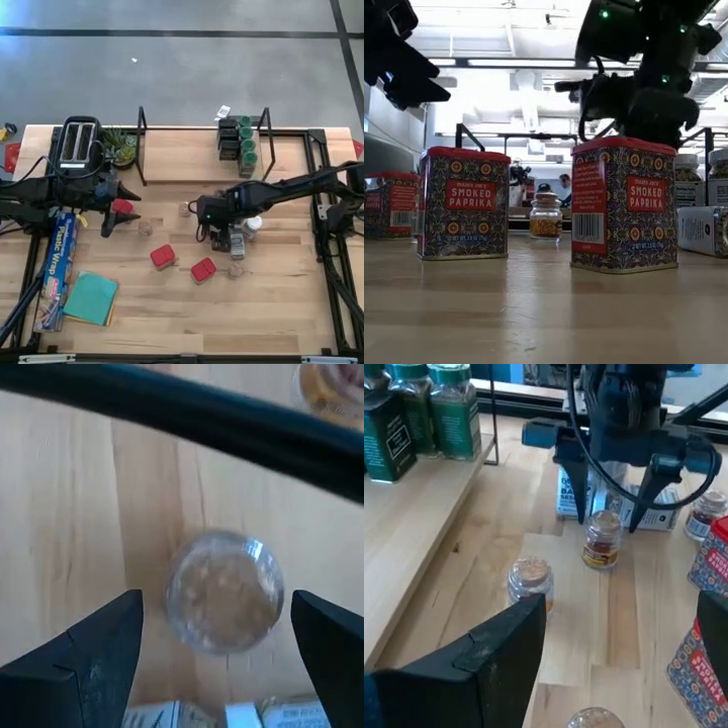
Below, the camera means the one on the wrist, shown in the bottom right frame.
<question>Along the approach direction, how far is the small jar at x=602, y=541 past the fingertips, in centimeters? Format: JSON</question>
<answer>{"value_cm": 22.3}</answer>
